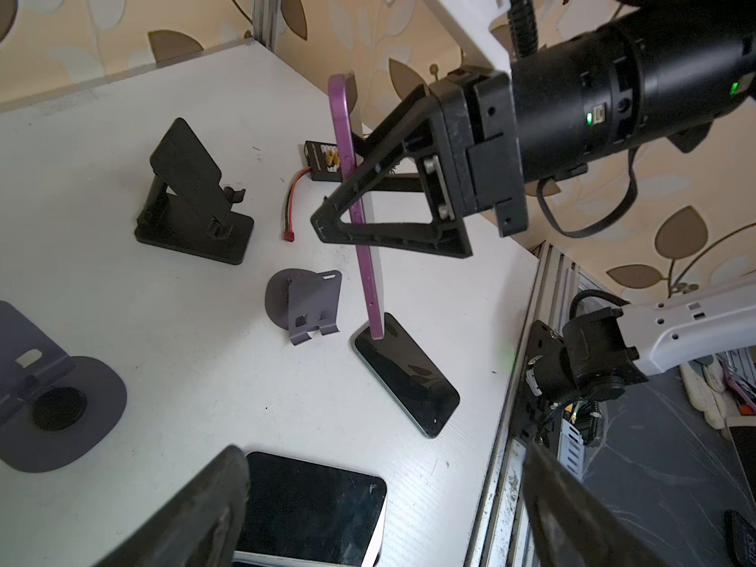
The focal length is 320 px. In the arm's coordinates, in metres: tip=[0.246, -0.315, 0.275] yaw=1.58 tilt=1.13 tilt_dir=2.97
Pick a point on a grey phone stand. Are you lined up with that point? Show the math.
Grey phone stand: at (303, 303)
Where the gripper would land, going straight down: (284, 511)
Error right in the image ≈ -0.016 m, after correcting for the viewing angle (in raw pixels, the point is right of the landing spot)
Error up in the image ≈ 0.171 m
Image right, in the arm's axes = (cos(yaw), sin(yaw)) = (cos(1.58), sin(1.58)) = (-0.009, 1.000)
Image up, in the arm's axes = (-sin(yaw), cos(yaw)) = (-1.000, -0.009)
Move = error right × image right + error up × image up = -0.016 × (-0.009, 1.000) + 0.171 × (-1.000, -0.009) = (-0.171, -0.018) m
New position = tip + move = (0.246, -0.315) + (-0.171, -0.018) = (0.075, -0.333) m
Length of the move = √((-0.171)² + (-0.018)²) = 0.172 m
Lined up (within 0.02 m)? 0.172 ≥ 0.02, so no
